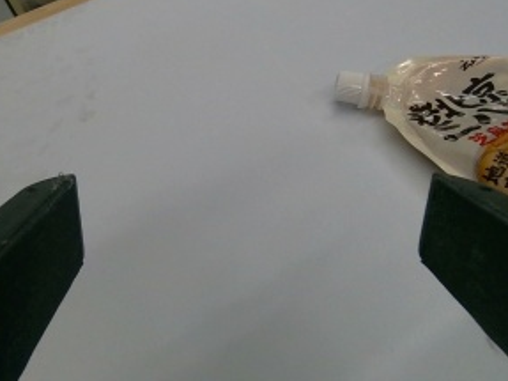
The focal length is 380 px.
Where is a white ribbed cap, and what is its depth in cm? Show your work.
Location: (353, 82)
Edge pixels: (335, 89), (367, 89)
Span in the image = 367 − 335 = 32 px
Real span ≈ 1.7 cm
Distance from the camera = focal length × real span ÷ span in the image = 380 × 1.7 ÷ 32 = 20.2 cm
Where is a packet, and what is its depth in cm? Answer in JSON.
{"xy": [473, 107], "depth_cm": 20.1}
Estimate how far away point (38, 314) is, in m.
0.074
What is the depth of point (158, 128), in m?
0.243
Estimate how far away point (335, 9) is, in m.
0.296
